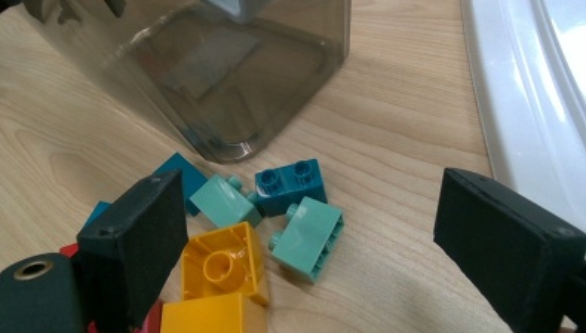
How far is the spot at [356, 269] from me, looking through this camera? No need to be exact. Answer: The spot at [356, 269] sits about 14 cm away.
Could you figure out which of the spot at [414, 324] and the spot at [132, 14] is farther away? Answer: Farther: the spot at [414, 324]
Nearer to camera: the spot at [132, 262], or the spot at [425, 43]? Answer: That's the spot at [132, 262].
